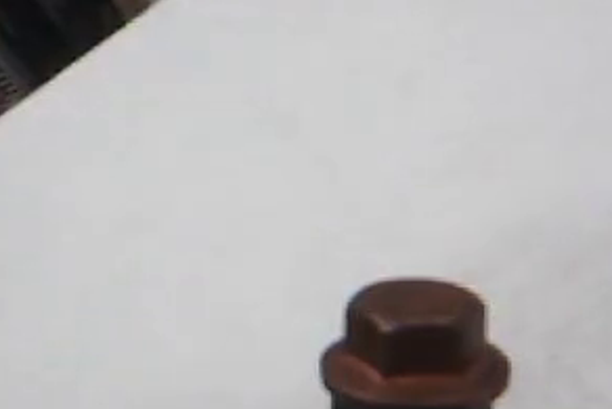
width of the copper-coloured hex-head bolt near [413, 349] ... 1.7 cm
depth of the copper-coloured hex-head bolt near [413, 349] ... 10.4 cm
